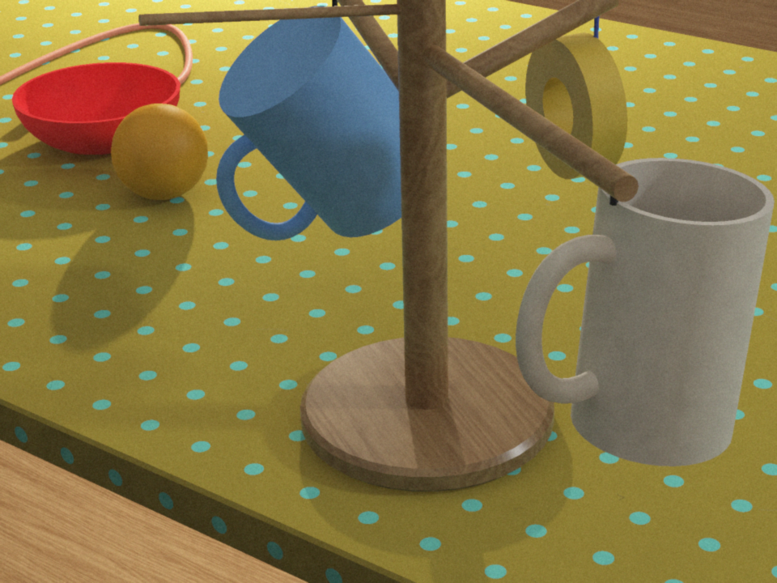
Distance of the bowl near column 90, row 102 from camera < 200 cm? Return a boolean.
True
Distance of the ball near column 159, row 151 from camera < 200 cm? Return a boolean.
True
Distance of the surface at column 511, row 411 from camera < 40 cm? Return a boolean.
False
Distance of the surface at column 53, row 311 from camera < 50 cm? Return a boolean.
False
